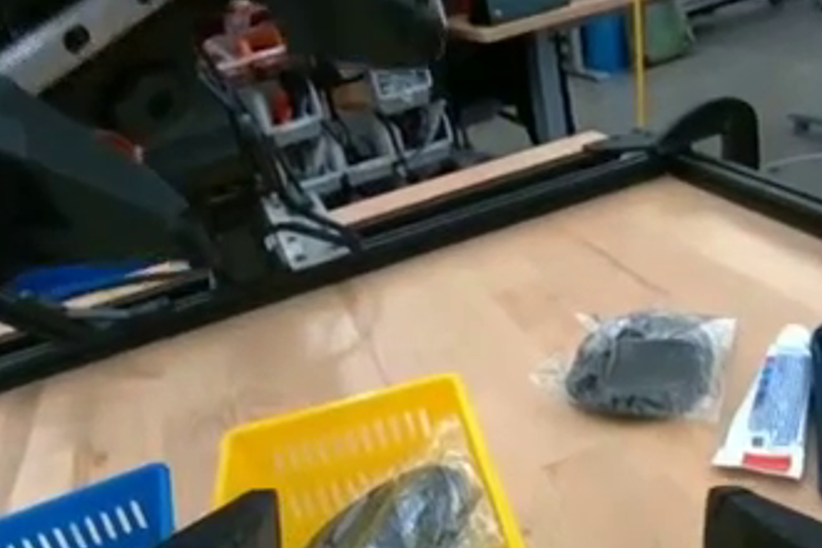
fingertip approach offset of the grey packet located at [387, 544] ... 7 inches
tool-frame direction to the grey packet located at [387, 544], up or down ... down
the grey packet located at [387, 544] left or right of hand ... left
